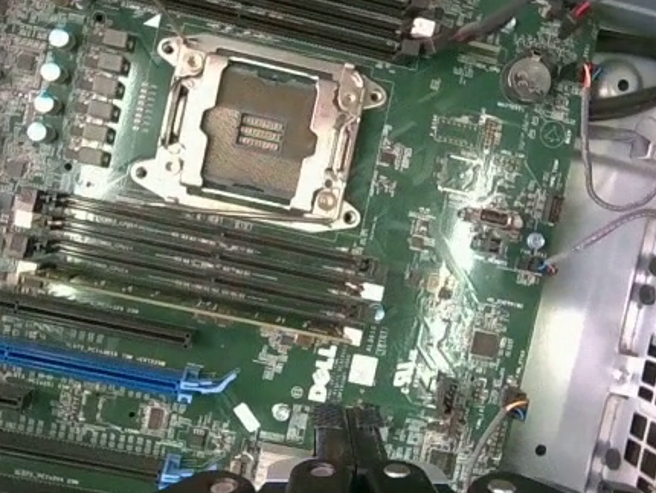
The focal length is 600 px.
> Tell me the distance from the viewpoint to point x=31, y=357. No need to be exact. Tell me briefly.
Looks like 10 inches.
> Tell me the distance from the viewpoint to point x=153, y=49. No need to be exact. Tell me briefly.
Looks like 10 inches.
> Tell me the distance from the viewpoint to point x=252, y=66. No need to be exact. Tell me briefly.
Looks like 10 inches.
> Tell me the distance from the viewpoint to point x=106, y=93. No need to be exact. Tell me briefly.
Looks like 10 inches.
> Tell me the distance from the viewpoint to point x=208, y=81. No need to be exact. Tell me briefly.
Looks like 10 inches.
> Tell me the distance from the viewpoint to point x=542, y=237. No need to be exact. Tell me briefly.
Looks like 11 inches.
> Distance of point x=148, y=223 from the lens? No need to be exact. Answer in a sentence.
Point x=148, y=223 sits about 10 inches away.
